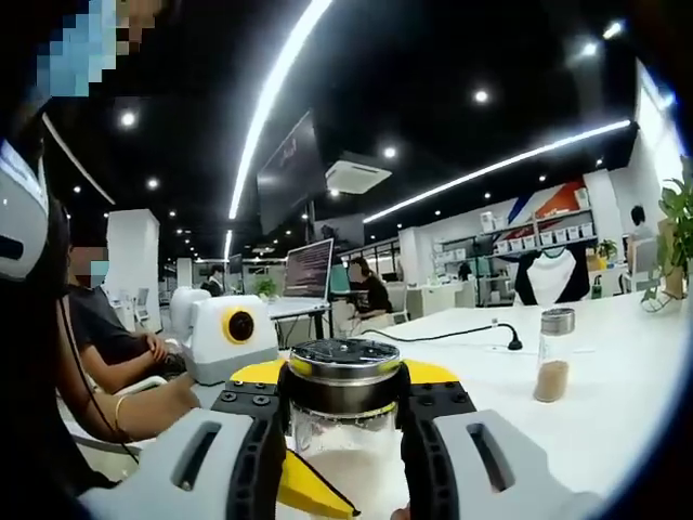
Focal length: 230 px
**Question:** What distance is the surface at [242, 387] from the camera at?
**Answer:** 7 cm

**Question:** What distance is the surface at [366, 311] from the camera at?
**Answer:** 227 cm

**Question:** What distance is the surface at [461, 89] from the camera at?
**Answer:** 178 cm

